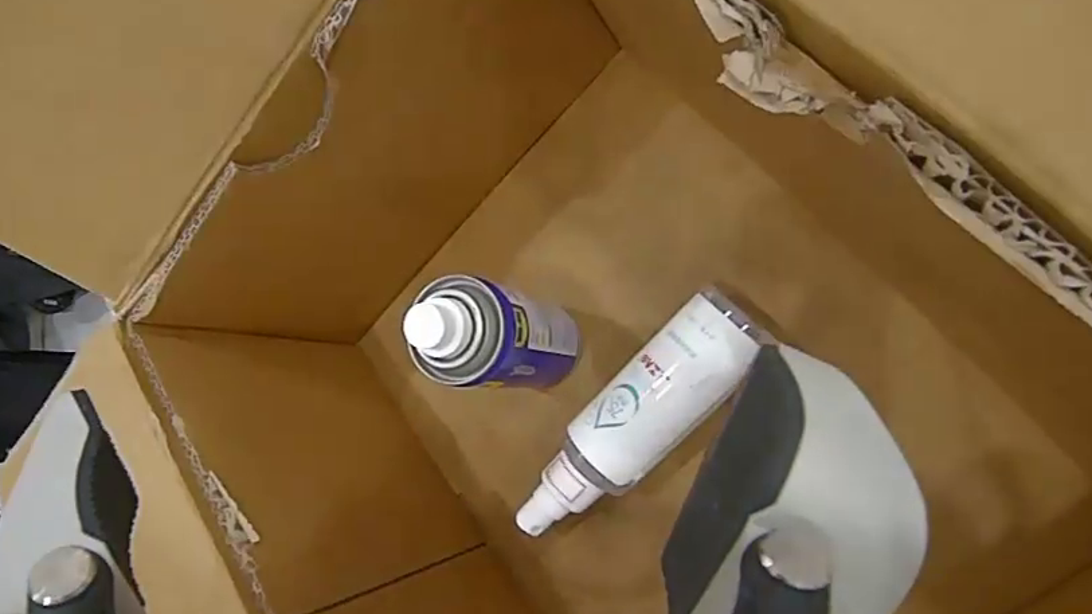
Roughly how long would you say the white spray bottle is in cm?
13.8 cm
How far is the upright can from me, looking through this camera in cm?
25.9 cm
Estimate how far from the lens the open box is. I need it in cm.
26.7 cm
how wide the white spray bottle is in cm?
3.7 cm
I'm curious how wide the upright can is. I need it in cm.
4.2 cm
